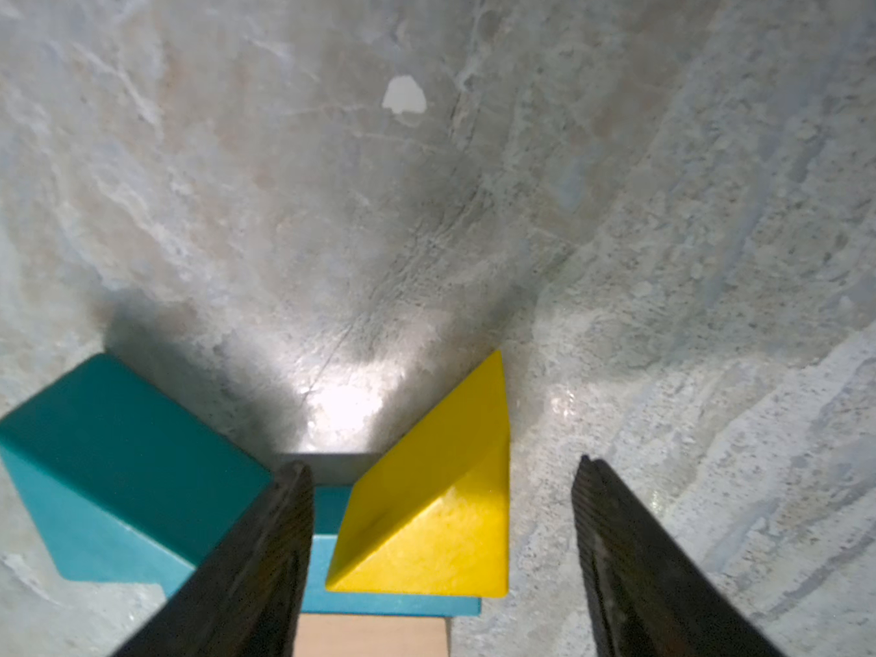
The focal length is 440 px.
shift to point the gripper at the teal wedge @ (119, 465) - 2.7 in left, 0.4 in up
claw alignment to the yellow wedge @ (429, 506) - 0.1 in left, 0.4 in up
